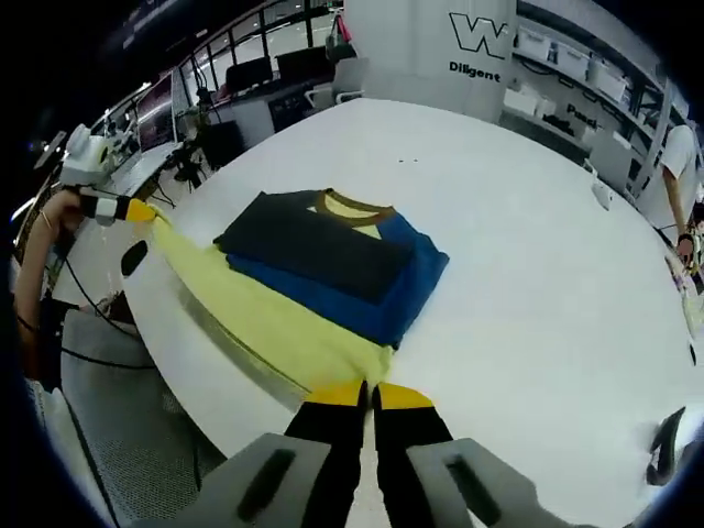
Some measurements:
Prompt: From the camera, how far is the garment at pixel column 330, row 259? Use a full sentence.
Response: From the viewpoint of this photo, the garment at pixel column 330, row 259 is 30.9cm away.

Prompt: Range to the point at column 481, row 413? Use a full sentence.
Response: From the lens, the point at column 481, row 413 is about 19.1cm away.

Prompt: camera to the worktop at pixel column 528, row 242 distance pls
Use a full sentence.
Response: Looking through the camera, the worktop at pixel column 528, row 242 is about 32.2cm away.

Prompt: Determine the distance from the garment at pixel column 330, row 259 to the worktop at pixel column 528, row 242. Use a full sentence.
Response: The 3D distance between the garment at pixel column 330, row 259 and the worktop at pixel column 528, row 242 comes to 32.7cm.

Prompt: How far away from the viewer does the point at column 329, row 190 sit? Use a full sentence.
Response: From where the picture was taken, the point at column 329, row 190 is about 40.0cm away.

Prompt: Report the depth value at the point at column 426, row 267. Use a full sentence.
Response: The point at column 426, row 267 has a depth from the camera of 29.0cm.

